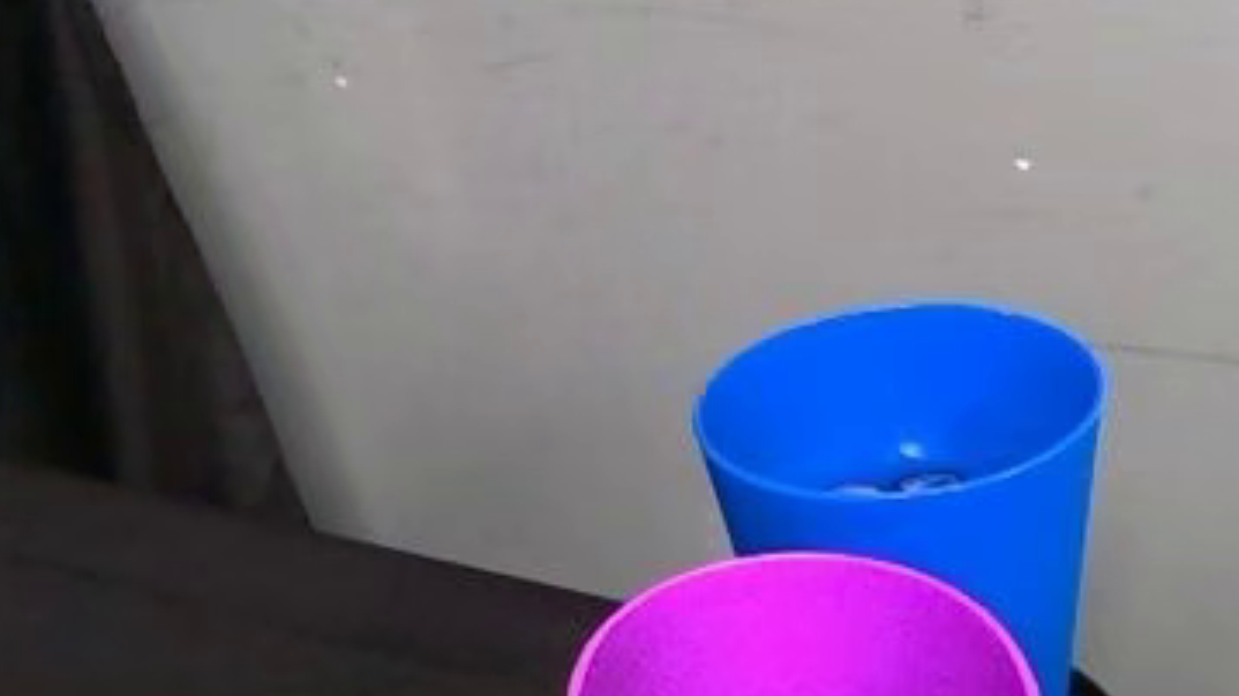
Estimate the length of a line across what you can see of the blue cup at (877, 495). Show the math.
Actual size ≈ 5.8 cm
Opposite edges: (711, 476), (1086, 520)
Apparent size = sqrt((1086 - 711)^2 + (520 - 476)^2) = 378 px
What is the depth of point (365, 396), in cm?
94.2
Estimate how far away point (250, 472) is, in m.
0.90
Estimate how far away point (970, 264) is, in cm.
64.4
